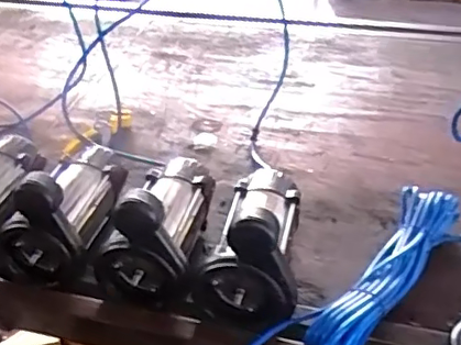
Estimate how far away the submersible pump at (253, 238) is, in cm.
77.9
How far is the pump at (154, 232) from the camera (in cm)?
81.6
